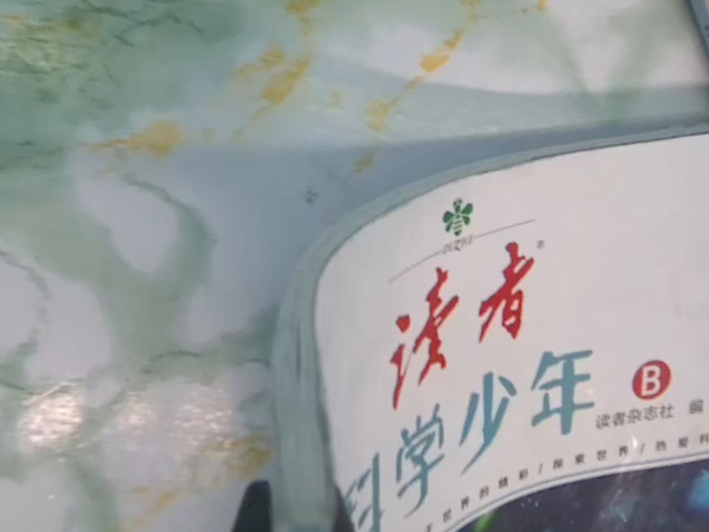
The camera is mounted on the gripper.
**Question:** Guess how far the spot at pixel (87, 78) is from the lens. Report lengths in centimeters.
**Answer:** ~12.5 centimeters.

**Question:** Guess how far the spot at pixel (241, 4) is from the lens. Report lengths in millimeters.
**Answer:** ~129 millimeters.

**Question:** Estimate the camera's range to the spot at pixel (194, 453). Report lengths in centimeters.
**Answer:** ~15.9 centimeters.

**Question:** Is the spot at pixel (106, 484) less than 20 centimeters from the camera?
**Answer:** Yes.

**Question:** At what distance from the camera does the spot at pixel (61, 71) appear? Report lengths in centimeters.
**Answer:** ~12.4 centimeters.

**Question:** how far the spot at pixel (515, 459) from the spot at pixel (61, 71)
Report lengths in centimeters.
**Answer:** ~15.2 centimeters.

